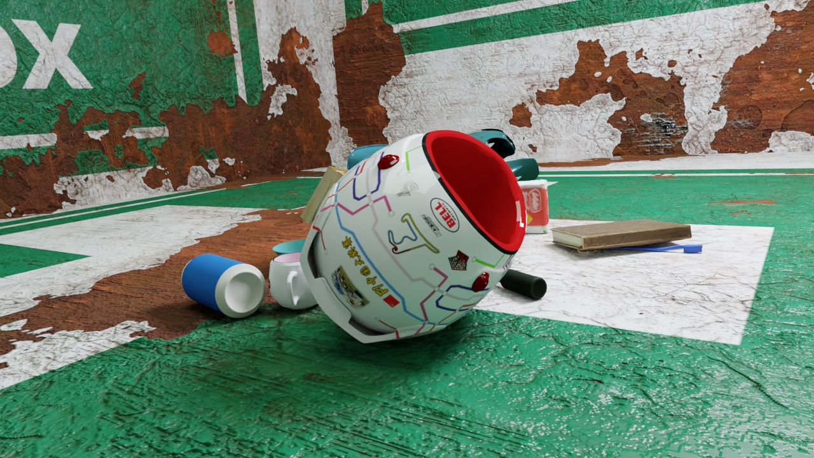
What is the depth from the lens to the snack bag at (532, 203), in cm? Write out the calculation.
Edges: (533, 179), (537, 233)
Actual size parallel to the image plane ≈ 11.6 cm
Apparent size = √((537 − 533)² + (233 − 179)²) = 54 px
Focal length ≈ 580 px
Distance = focal length × actual size ÷ apparent size = 580 × 11.6 ÷ 54 = 124.6 cm
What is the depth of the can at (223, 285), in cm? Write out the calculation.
Edges: (185, 265), (262, 301)
Actual size parallel to the image plane ≈ 12.9 cm
Apparent size = √((262 − 185)² + (301 − 265)²) = 85 px
Distance = focal length × actual size ÷ apparent size = 580 × 12.9 ÷ 85 = 88.0 cm
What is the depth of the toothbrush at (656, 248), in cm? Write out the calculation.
Edges: (616, 248), (702, 248)
Actual size parallel to the image plane ≈ 15.4 cm
Apparent size = 702 − 616 = 86 px
Distance = focal length × actual size ÷ apparent size = 580 × 15.4 ÷ 86 = 103.9 cm
